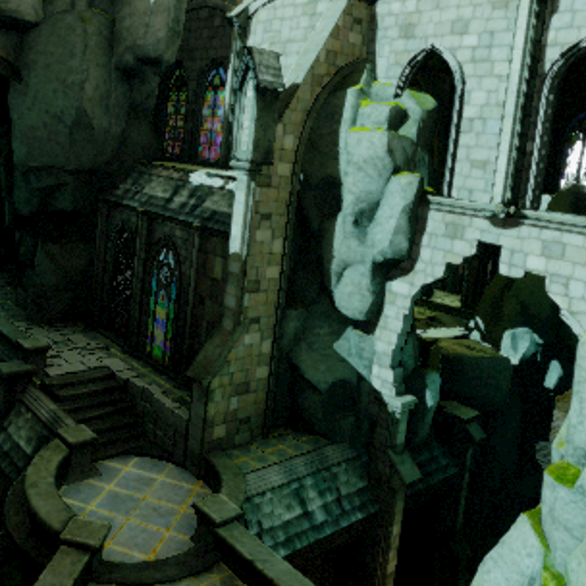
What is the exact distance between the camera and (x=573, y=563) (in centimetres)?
1212

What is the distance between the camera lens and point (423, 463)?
2420 centimetres

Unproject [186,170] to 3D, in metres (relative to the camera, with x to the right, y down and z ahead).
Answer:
(-4.24, -4.84, 23.25)

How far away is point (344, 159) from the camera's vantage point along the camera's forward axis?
1974cm

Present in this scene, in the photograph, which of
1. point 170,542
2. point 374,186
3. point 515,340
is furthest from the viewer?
point 515,340

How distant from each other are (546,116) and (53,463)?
16.4m

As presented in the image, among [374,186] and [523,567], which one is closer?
[523,567]

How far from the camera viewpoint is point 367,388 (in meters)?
21.6

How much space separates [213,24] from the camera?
2550 centimetres

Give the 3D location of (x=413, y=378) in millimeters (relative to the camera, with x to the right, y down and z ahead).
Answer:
(3820, 2640, 22256)

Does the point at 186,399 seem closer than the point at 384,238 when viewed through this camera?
No

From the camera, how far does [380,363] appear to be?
21.2m

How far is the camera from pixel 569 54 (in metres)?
16.3

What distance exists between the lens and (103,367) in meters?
22.8

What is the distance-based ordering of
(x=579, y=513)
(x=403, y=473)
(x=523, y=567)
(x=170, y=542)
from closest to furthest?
(x=579, y=513), (x=523, y=567), (x=170, y=542), (x=403, y=473)

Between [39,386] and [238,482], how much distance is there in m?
7.81

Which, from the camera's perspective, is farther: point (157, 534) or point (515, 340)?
point (515, 340)

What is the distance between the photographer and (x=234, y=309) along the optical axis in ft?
62.8

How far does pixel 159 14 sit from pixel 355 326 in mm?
13941

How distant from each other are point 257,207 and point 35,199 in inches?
469

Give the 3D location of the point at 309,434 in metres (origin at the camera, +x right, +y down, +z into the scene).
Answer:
(0.34, 4.56, 22.20)

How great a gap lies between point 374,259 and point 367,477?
24.0 feet

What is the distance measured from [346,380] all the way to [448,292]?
2141cm
